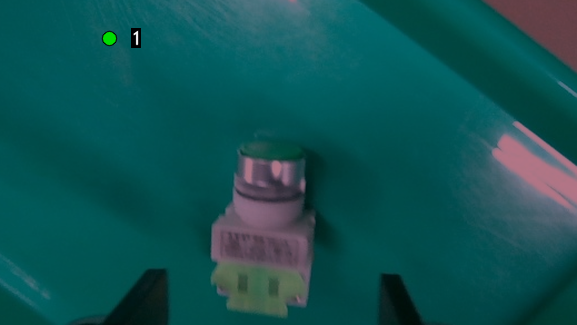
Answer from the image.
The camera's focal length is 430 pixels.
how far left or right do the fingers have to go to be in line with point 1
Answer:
0.068 m to the left
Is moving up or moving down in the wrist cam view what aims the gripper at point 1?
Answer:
up
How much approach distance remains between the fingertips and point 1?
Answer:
0.020 m
